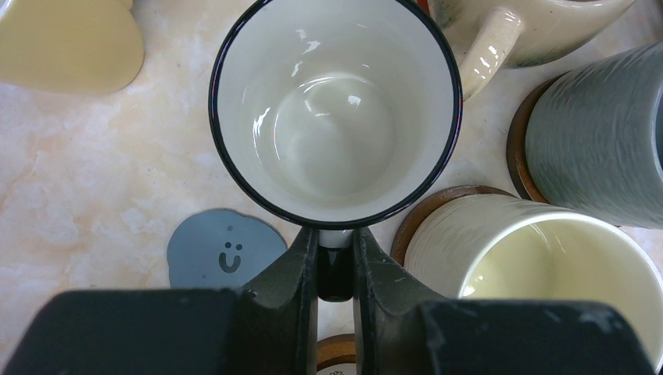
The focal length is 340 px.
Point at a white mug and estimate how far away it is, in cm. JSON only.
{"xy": [335, 86], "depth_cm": 14.9}
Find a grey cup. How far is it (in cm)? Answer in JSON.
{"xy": [595, 126], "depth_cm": 16.3}
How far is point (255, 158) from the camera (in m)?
0.13
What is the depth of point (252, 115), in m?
0.13
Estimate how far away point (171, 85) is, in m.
0.23
